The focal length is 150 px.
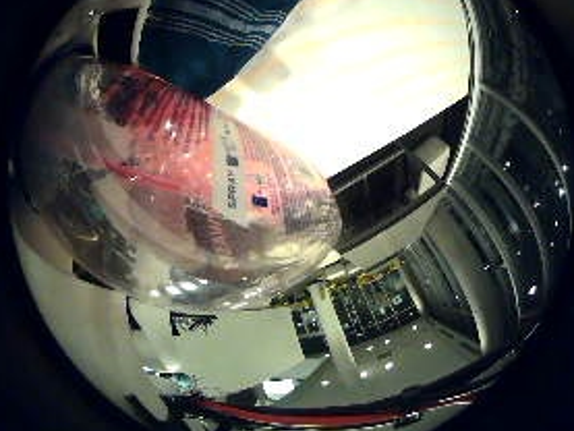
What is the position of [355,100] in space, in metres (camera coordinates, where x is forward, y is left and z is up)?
(0.237, -0.137, 0.221)

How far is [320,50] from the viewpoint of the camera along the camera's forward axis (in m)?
0.155

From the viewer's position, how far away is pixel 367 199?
5.315ft

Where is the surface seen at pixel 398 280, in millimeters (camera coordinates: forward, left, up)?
(4331, -3565, -2322)

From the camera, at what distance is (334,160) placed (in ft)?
1.167

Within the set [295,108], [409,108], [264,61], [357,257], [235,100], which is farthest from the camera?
[357,257]

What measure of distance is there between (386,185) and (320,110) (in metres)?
1.625

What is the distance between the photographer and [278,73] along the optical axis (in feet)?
0.585

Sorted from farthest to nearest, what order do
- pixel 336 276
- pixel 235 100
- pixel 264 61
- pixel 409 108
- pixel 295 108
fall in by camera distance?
1. pixel 336 276
2. pixel 409 108
3. pixel 295 108
4. pixel 235 100
5. pixel 264 61

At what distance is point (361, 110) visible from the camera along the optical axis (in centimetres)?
25.9

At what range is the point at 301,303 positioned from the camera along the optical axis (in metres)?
4.596

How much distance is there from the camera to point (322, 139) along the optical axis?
0.300 m

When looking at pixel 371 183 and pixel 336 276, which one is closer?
pixel 371 183

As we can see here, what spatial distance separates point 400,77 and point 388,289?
234.57 inches

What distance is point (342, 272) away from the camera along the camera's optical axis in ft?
12.520

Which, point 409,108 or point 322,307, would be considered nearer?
point 409,108

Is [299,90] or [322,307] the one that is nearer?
[299,90]

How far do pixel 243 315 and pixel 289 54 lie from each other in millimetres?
4097

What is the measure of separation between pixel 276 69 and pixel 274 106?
0.063 m

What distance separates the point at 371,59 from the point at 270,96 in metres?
0.211

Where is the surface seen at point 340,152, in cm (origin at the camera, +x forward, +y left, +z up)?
(33.8, -12.9, 14.7)

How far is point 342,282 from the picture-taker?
16.034 ft

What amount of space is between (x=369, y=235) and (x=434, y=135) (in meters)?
1.377
